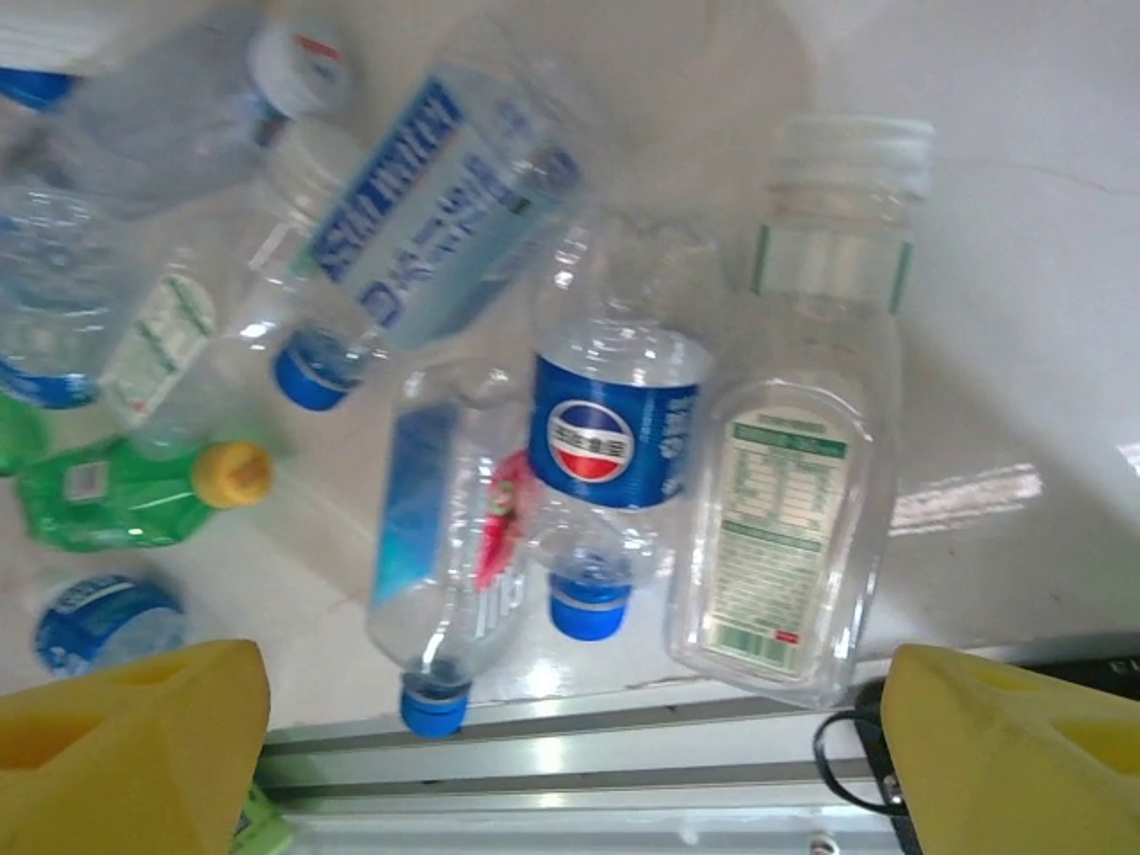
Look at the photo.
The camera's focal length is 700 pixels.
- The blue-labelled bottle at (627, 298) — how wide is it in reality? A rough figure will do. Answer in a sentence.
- To grasp the blue-labelled bottle at (627, 298), the gripper must open about 5 cm.
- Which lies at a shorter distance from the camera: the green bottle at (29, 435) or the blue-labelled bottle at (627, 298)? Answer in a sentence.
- Between the green bottle at (29, 435) and the blue-labelled bottle at (627, 298), the one more in the foreground is the blue-labelled bottle.
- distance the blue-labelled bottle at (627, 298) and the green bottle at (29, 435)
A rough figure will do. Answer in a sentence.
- The blue-labelled bottle at (627, 298) and the green bottle at (29, 435) sit about 42 cm from each other.
